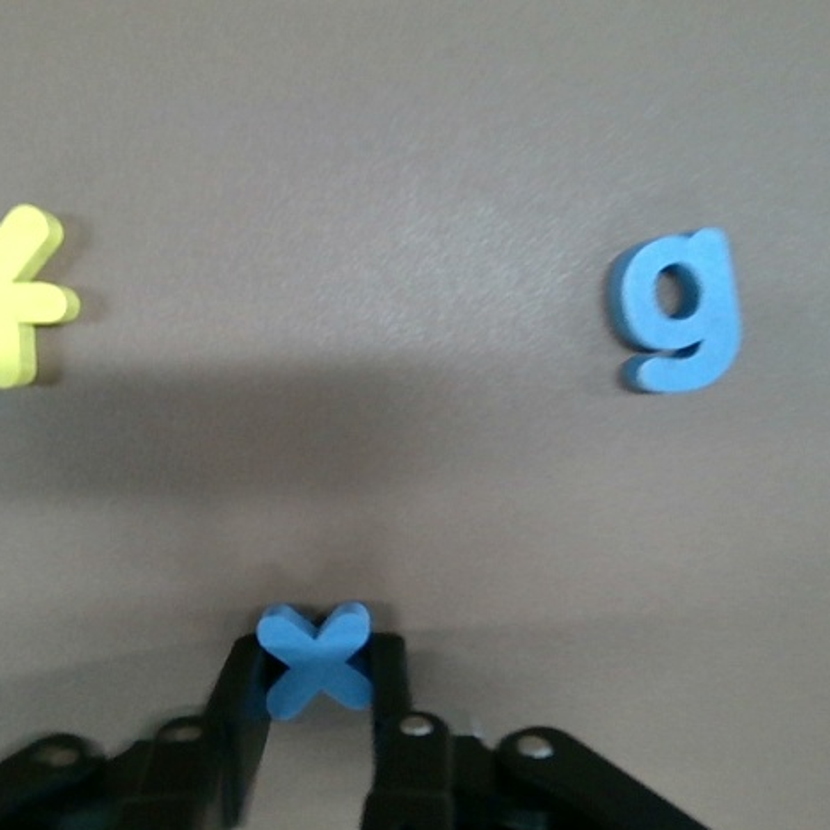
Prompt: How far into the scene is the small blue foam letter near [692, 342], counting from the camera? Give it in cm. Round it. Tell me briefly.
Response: Looks like 14cm.

